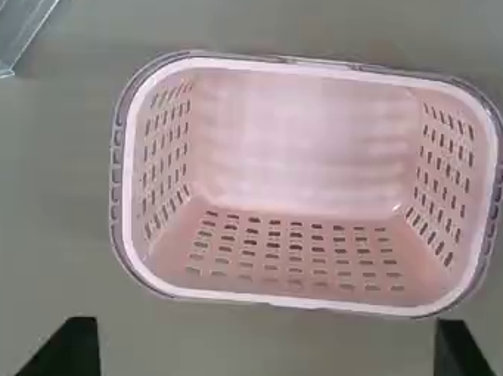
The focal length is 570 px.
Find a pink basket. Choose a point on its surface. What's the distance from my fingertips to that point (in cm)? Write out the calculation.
Where the fingertips would meet: pixel (270, 328), depth ≈ 15.6 cm
Pink basket: pixel (306, 186), depth ≈ 61.3 cm
Ahead = object depth − fingertip depth = 61.3 − 15.6 = 45.7 cm
Right of the fingertips ≈ 1.4 cm
Down from the fingertips ≈ -0.4 cm
Straight-line distance = √(ahead² + right² + down²) = √(45.7² + 1.4² + (-0.4)²) = 45.7 cm
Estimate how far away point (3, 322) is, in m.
0.647
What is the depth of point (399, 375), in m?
0.670
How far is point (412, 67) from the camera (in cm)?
59.5
